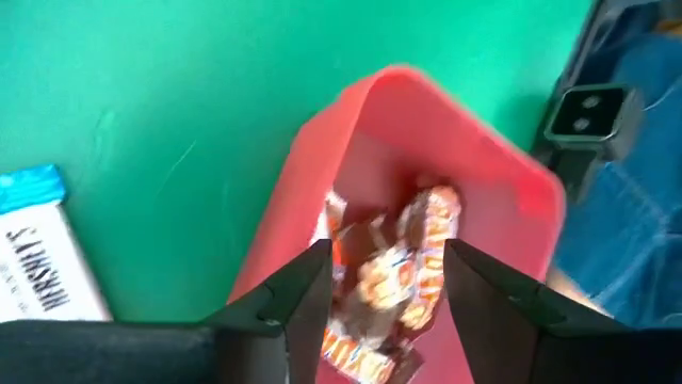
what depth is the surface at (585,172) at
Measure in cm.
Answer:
Approximately 22.7 cm
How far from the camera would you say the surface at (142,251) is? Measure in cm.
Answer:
Approximately 14.1 cm
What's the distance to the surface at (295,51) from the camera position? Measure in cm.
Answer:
Approximately 16.4 cm
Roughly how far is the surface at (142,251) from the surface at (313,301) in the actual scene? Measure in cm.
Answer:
Approximately 9.9 cm
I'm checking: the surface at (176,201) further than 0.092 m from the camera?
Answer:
Yes
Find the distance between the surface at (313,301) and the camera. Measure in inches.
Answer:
Approximately 3.1 in
